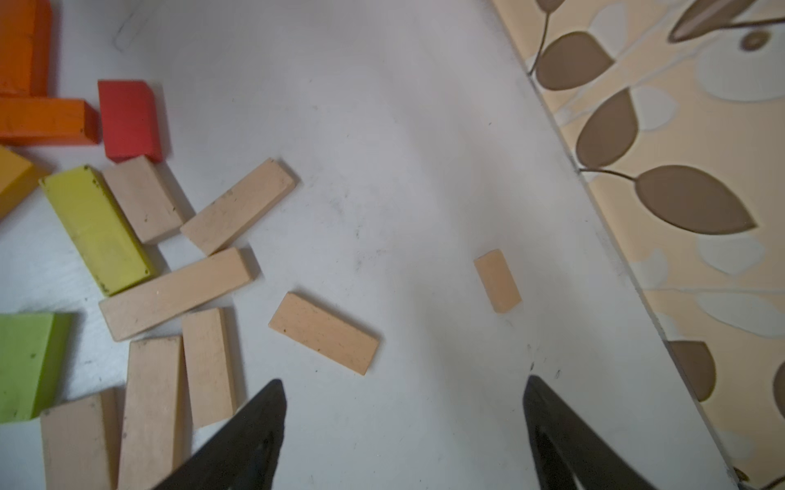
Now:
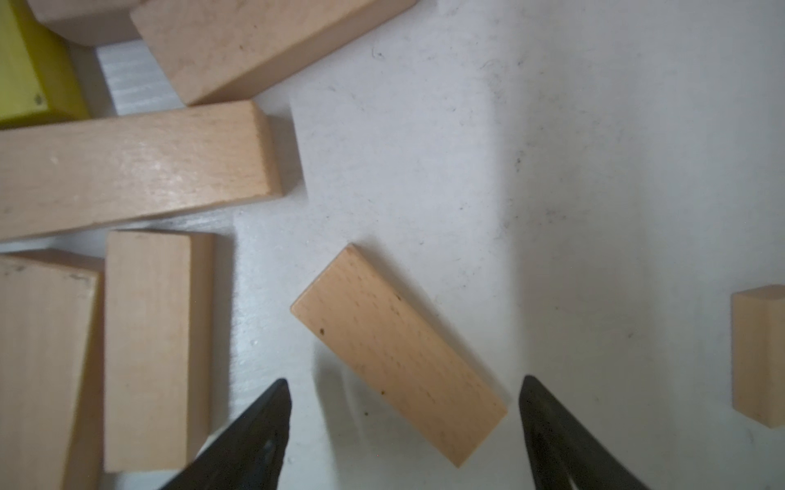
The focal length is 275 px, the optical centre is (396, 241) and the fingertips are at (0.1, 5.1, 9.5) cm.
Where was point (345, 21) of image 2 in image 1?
[266, 206]
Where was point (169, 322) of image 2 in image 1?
[214, 347]
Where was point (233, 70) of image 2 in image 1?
[225, 237]
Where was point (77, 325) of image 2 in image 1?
[173, 361]
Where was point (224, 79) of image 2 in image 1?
[222, 241]
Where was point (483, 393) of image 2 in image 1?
[365, 336]
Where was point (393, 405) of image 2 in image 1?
[325, 354]
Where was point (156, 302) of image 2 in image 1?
[207, 340]
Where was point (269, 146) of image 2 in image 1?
[244, 261]
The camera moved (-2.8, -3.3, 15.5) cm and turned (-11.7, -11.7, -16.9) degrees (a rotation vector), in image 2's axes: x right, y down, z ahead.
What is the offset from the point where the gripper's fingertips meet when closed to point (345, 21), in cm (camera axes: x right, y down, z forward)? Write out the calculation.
Same point in image 1: (266, 206)
Lens distortion: small
With the camera's turn undone = (266, 206) rotated by (11.7, 11.7, 16.9) degrees = (347, 123)
Parallax in y = 123 − 21 = 102 px
Pixels from centre = 123 − 241 = -118 px
Depth = (focal length × move down − pixels from centre × move ahead) ÷ parallax = (275 × (-3.3) − (-118) × 15.5) ÷ 102 = (-907.5 − (-1829)) ÷ 102 = 921.5 ÷ 102 = 9.0 cm
Right of the camera ≈ -1.7 cm
Down from the camera ≈ -6.7 cm
From the fingertips = (right, down, depth) − fingertips = (-1.7, -6.7, 9.0) − (0.1, 5.1, 9.5) = (-1.8, -11.8, -0.5) cm
Between the fingers? no
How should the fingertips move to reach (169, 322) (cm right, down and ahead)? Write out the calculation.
Same point in image 1: (214, 347)
Lens distortion: small
With the camera's turn undone = (214, 347) rotated by (11.7, 11.7, 16.9) degrees = (279, 238)
Parallax in x = 279 − 169 = 110 px
Pixels from centre = 279 − 396 = -117 px
Depth = (focal length × move right − pixels from centre × move ahead) ÷ parallax = (275 × (-2.8) − (-117) × 15.5) ÷ 110 = (-770 − (-1813.5)) ÷ 110 = 1043.5 ÷ 110 = 9.5 cm
Right of the camera ≈ -7.8 cm
Down from the camera ≈ 2.6 cm
From the fingertips = (right, down, depth) − fingertips = (-7.8, 2.6, 9.5) − (0.1, 5.1, 9.5) = (-7.9, -2.5, 0.0) cm
Between the fingers? no
